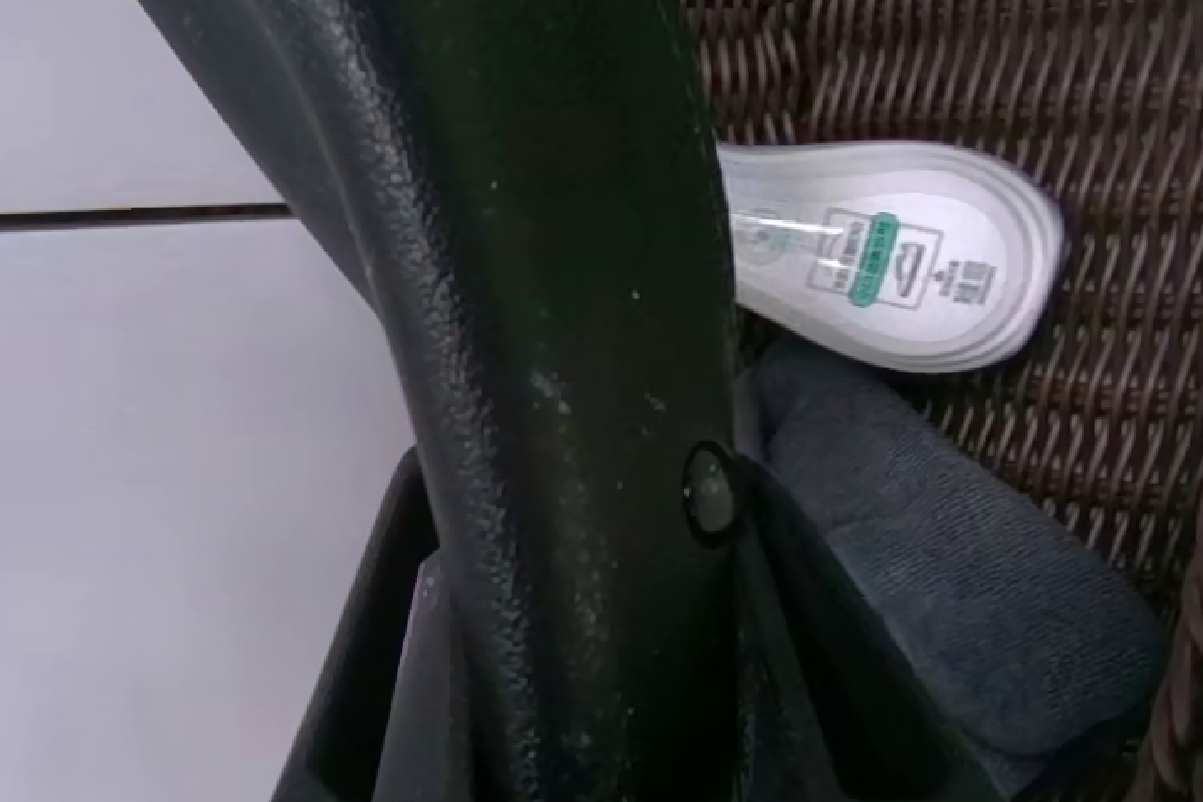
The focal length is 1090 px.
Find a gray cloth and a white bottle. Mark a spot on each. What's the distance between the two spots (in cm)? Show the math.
Gray cloth: pixel (1025, 631), depth ≈ 23.0 cm
White bottle: pixel (899, 239), depth ≈ 22.3 cm
Difference across the image ≈ 8.7 cm
Depth difference = 23.0 − 22.3 = 0.7 cm
Straight-line distance = √(difference across the image² + depth difference²) = √(8.7² + 0.7²) = 8.7 cm
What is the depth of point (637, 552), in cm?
8.1
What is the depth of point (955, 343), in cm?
23.0
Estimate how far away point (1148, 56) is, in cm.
23.0
